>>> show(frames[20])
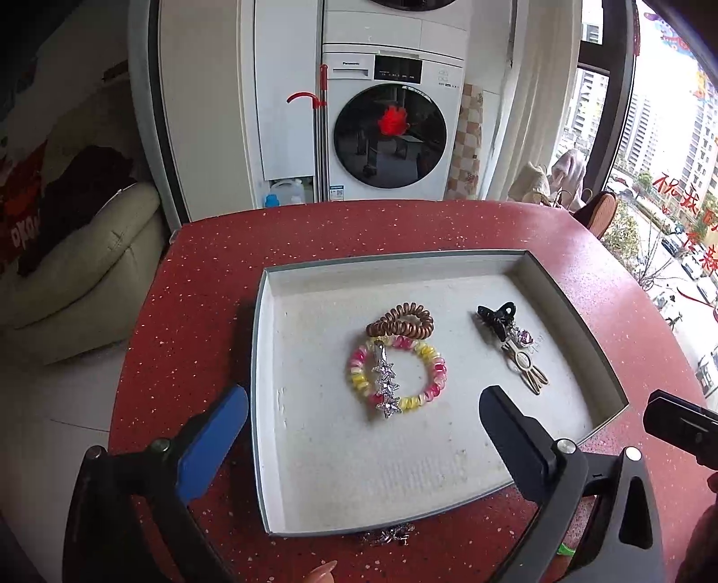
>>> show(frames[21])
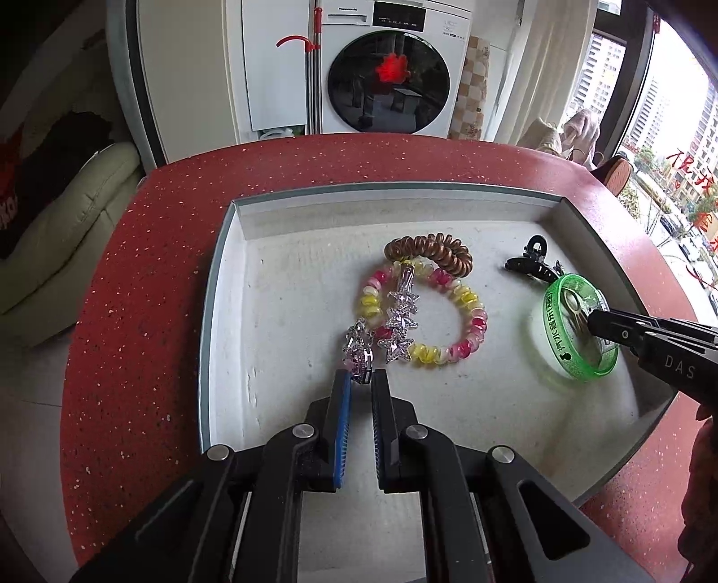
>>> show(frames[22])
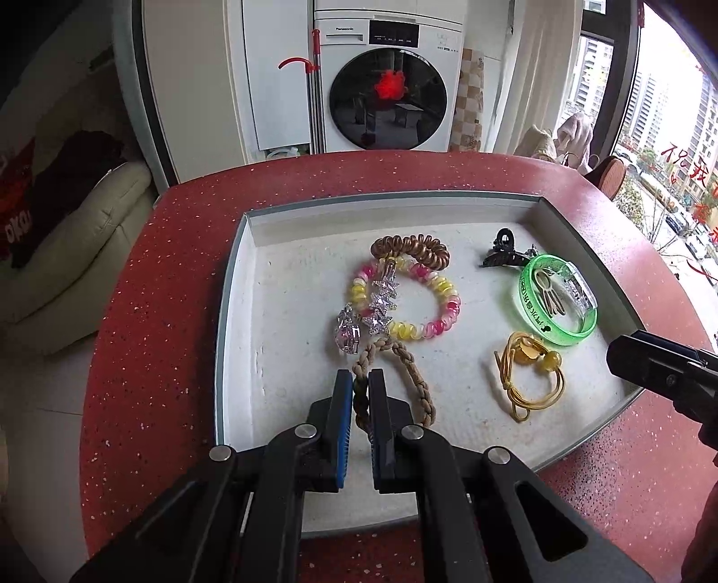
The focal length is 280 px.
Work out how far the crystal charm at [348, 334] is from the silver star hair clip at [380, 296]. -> The actual distance between the crystal charm at [348, 334] and the silver star hair clip at [380, 296] is close to 33mm.
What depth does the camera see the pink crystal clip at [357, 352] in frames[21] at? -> Seen from the camera, the pink crystal clip at [357, 352] in frames[21] lies at a depth of 131mm.
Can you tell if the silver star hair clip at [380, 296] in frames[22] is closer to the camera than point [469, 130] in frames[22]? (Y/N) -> Y
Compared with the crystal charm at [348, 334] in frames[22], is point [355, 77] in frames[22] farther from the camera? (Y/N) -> Y
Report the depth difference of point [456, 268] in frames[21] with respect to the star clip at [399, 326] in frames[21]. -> The depth offset of point [456, 268] in frames[21] relative to the star clip at [399, 326] in frames[21] is 22mm.
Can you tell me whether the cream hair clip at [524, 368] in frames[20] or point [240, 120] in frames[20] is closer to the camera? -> Comparing the cream hair clip at [524, 368] in frames[20] with point [240, 120] in frames[20], the nearer to the camera is the cream hair clip at [524, 368] in frames[20].
